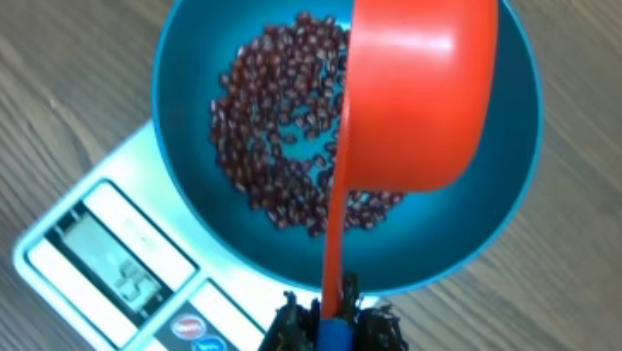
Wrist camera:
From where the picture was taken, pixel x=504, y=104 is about 25.9 cm away.
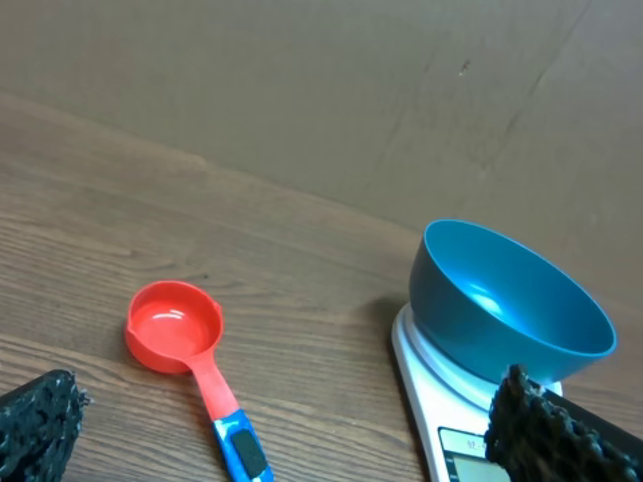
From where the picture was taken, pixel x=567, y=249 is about 71.1 cm away.
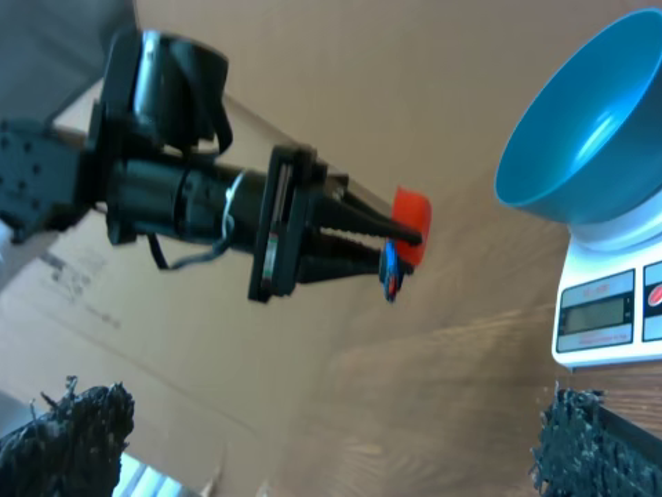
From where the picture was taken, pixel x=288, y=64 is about 84.1 cm away.
